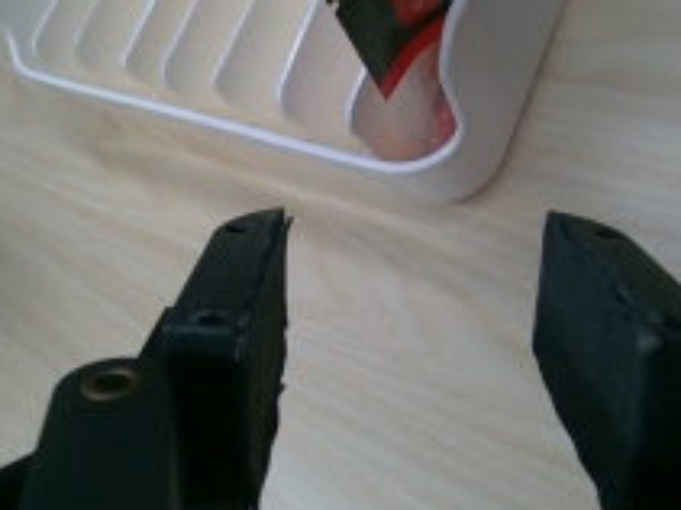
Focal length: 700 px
How far does the tray at 146,4 lie from the point of view of this shot? Use m. Answer: Roughly 0.267 m from the viewpoint.
Quick one: depth of pixel 669,253? Use m. Answer: Approximately 0.219 m.
What is the depth value of pixel 56,372? Use m. Answer: 0.312 m, roughly.
please estimate depth for pixel 153,495
Use m. Answer: Depth: 0.056 m.
Would you say pixel 14,395 or pixel 398,4 is farther from the camera? Answer: Pixel 14,395 is more distant.
Along the camera's viewing axis, how much farther is pixel 250,185 than pixel 440,153? Use m. Answer: About 0.093 m.
How far is it from the tray at 146,4 over to pixel 153,495? Use m. Answer: I'd say 0.248 m.
